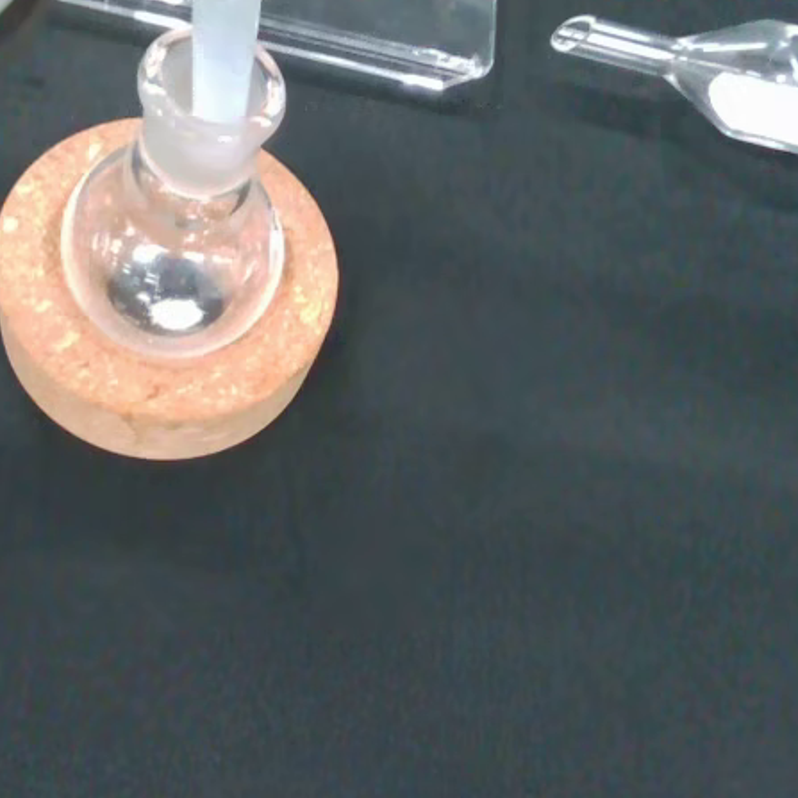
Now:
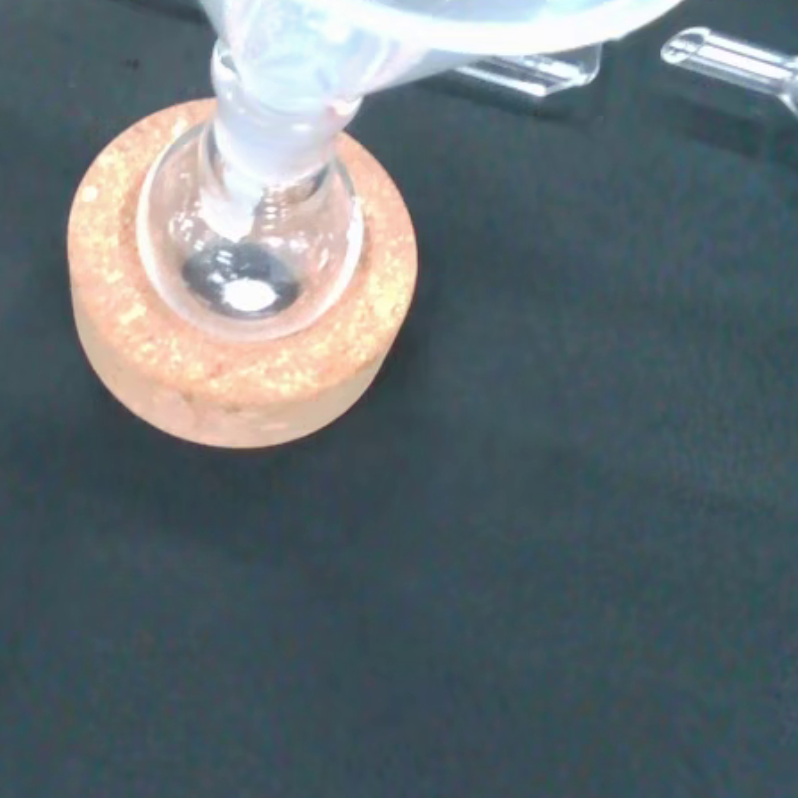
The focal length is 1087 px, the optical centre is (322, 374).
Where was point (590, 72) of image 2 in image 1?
[485, 64]
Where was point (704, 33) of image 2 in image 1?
[590, 20]
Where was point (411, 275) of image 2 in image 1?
[333, 282]
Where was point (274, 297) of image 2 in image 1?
[201, 313]
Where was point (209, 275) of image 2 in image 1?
[138, 297]
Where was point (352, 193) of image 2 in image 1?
[270, 205]
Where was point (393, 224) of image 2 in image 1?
[312, 233]
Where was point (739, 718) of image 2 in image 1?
[669, 671]
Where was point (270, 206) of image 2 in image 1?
[194, 222]
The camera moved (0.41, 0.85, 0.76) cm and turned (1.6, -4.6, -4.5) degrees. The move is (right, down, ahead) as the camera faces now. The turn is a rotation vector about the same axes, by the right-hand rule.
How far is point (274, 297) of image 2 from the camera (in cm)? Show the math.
Same point in image 1: (201, 313)
Lens distortion: small
With the camera's turn undone = (201, 313) rotated by (-1.6, 4.6, 4.5) degrees = (293, 338)
Shift in y = 338 − 297 = 41 px
Pixels from centre = 338 − 374 = -36 px
Depth = (focal length × move down − pixels from centre × move ahead) / shift = (1087 × 0.85 − (-36) × 0.76) / 41 = (923.95 − (-27.36)) / 41 = 951.31 / 41 = 23.2 cm
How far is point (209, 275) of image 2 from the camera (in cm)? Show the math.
Same point in image 1: (138, 297)
Lens distortion: small
With the camera's turn undone = (138, 297) rotated by (-1.6, 4.6, 4.5) degrees = (232, 317)
Shift in y = 317 − 275 = 42 px
Pixels from centre = 317 − 374 = -57 px
Depth = (focal length × move down − pixels from centre × move ahead) / shift = (1087 × 0.85 − (-57) × 0.76) / 42 = (923.95 − (-43.32)) / 42 = 967.27 / 42 = 23.0 cm
